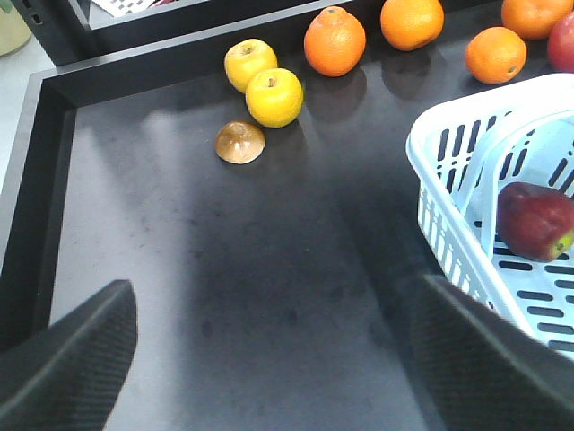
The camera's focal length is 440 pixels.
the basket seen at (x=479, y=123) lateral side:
right
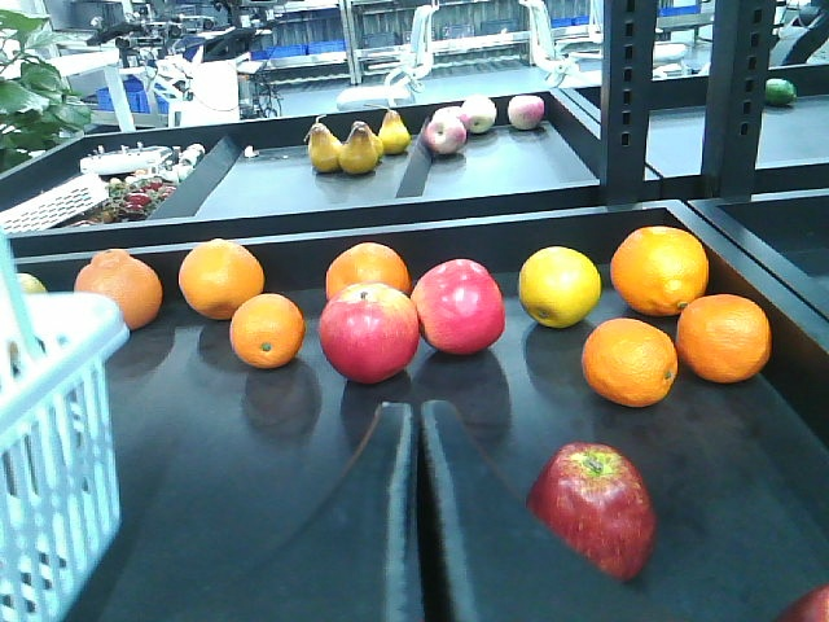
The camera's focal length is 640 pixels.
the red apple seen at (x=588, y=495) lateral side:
right
